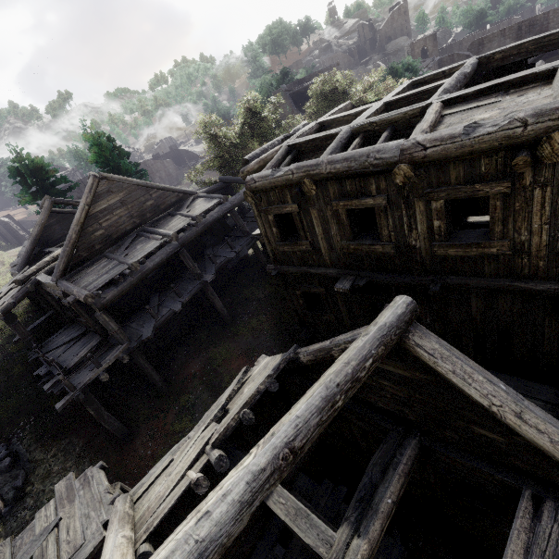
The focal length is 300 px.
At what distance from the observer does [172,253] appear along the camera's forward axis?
14.2 m

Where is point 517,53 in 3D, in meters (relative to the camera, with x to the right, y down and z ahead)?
(6.82, -6.47, 8.48)

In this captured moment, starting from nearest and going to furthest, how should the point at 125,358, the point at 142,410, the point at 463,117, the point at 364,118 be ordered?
1. the point at 463,117
2. the point at 364,118
3. the point at 125,358
4. the point at 142,410

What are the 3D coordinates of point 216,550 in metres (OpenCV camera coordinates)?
(-0.58, 2.47, 2.68)

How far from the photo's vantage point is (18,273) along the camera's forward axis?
62.5ft

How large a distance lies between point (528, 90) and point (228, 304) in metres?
15.4

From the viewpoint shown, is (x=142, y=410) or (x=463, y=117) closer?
(x=463, y=117)

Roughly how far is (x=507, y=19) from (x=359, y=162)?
4049 inches

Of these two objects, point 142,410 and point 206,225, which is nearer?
point 142,410

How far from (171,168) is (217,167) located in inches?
1674

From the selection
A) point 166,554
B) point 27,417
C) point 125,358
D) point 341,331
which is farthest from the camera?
point 27,417

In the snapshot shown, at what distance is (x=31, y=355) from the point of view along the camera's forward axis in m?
15.6

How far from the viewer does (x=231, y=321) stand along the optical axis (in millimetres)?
16684

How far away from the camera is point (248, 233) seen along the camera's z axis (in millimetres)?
17726

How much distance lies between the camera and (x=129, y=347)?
41.4ft

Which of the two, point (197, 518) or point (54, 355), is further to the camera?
point (54, 355)

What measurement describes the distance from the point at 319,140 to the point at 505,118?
5.03 meters

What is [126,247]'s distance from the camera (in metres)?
14.2

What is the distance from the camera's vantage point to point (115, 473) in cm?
1186

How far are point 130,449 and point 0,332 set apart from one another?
1695 cm

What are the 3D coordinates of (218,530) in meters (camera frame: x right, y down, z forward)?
(-0.56, 2.32, 2.72)

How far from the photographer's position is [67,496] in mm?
7809

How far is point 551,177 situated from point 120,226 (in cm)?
1592
